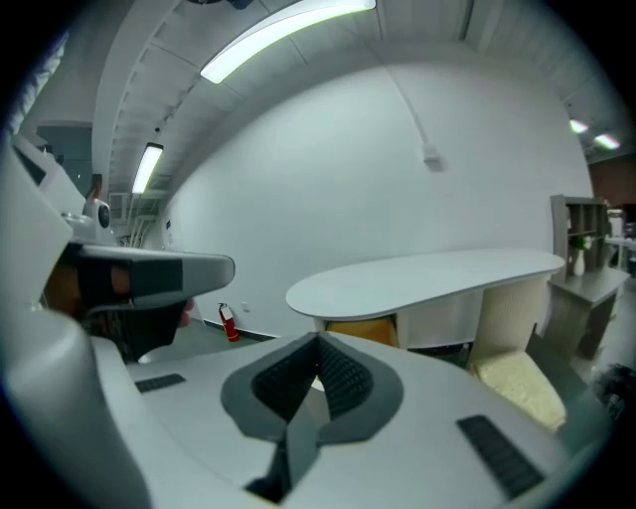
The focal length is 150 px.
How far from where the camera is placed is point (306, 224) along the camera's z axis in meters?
1.020

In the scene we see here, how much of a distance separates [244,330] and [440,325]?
1.850 meters

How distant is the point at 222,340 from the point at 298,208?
70.24 inches

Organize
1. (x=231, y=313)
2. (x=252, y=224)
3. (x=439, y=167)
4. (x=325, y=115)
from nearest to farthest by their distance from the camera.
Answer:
(x=439, y=167)
(x=325, y=115)
(x=252, y=224)
(x=231, y=313)

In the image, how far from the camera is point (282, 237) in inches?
43.65

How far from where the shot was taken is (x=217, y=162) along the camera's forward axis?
1294mm

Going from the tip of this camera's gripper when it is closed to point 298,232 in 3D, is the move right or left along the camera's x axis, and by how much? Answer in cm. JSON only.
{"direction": "left", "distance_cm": 13.9}

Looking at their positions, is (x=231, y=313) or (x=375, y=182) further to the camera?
(x=231, y=313)

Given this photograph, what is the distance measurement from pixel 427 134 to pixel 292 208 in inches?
39.77

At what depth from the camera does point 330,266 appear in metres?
1.005

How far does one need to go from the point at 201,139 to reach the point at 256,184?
1.447 metres

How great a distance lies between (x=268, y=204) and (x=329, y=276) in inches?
30.56

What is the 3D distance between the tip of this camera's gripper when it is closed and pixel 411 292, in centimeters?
37.3

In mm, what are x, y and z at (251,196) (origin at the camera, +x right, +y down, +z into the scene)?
(-572, -505, 1165)

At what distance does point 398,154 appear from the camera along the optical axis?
2.387 feet

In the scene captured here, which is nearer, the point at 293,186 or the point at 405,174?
the point at 405,174

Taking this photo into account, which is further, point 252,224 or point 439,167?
point 252,224

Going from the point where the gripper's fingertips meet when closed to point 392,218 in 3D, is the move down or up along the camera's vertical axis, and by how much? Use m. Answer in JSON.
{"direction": "up", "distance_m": 0.272}

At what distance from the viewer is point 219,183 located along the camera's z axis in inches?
51.79

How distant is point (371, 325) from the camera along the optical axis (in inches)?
18.37

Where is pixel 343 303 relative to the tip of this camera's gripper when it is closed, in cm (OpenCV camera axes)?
(7.5, 8.2, 29.8)

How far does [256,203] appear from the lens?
45.48 inches

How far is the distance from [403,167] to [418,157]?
11.4 centimetres

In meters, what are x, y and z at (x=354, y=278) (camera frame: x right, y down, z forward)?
(0.147, 0.098, 0.614)

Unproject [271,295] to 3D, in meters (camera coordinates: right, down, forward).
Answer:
(-0.412, 0.351, 1.248)

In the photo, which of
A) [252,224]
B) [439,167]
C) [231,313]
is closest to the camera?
[439,167]

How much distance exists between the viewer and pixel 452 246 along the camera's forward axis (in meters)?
0.699
